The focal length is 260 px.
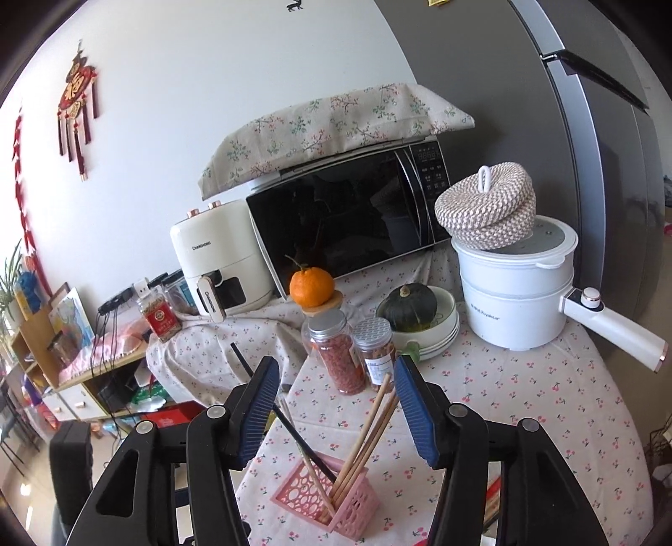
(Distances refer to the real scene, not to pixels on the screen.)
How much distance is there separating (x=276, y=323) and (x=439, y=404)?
56.8 centimetres

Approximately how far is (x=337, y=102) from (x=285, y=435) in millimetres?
627

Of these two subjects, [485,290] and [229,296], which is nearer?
[485,290]

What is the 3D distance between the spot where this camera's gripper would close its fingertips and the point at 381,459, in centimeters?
26.2

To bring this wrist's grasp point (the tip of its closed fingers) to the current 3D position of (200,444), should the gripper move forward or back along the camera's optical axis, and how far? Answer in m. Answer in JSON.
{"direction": "back", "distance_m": 0.072}

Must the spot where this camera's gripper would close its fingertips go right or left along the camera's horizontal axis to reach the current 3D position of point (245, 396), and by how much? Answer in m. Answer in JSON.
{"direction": "left", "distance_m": 0.034}

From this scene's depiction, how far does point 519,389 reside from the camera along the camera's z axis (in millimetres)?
305

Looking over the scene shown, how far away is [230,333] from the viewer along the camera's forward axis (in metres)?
0.62

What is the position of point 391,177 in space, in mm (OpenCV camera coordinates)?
(116, -253, 509)

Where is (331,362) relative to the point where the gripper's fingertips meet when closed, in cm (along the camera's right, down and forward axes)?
(-1.1, 6.8, 26.7)

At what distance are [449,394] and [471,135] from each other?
66.0cm

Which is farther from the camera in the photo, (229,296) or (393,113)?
(229,296)

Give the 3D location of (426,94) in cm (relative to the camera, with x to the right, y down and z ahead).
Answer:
(19.0, -43.3, 40.9)

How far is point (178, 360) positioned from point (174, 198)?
21.80 inches

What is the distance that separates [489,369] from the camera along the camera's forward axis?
36.4 cm

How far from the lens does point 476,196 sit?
32.9 cm

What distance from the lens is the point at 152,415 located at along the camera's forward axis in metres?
0.80

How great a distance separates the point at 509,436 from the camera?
0.06 m

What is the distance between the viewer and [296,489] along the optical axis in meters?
0.22

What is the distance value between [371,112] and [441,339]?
0.46 meters

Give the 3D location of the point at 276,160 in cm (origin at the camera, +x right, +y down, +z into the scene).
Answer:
(-11.6, -25.8, 43.7)

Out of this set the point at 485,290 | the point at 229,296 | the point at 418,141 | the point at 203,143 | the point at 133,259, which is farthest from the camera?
the point at 133,259

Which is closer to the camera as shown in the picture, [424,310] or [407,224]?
[424,310]

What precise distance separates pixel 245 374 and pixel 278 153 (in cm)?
54.7

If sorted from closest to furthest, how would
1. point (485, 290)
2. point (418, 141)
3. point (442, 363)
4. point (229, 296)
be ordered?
point (485, 290) < point (442, 363) < point (418, 141) < point (229, 296)

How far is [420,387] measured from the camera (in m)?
0.09

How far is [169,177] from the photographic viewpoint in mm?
699
